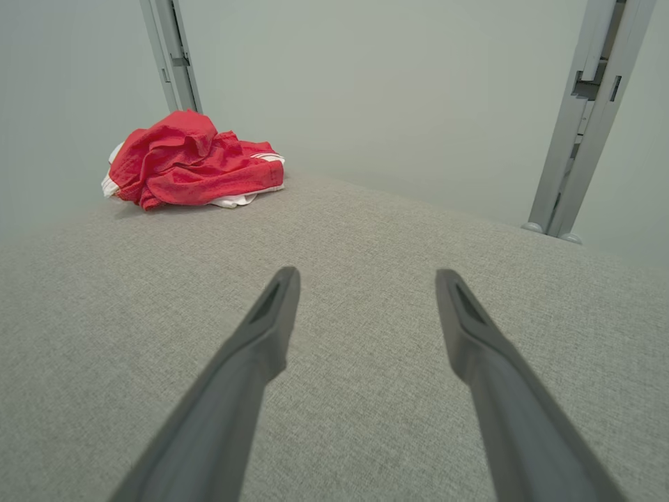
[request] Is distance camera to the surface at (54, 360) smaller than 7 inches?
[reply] No.
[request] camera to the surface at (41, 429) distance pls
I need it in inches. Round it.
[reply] 8
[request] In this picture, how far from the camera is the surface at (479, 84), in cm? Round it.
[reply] 58
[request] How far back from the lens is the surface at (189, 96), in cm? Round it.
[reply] 104
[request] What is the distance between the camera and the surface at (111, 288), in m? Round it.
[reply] 0.31
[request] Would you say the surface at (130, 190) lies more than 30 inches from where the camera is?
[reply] No.
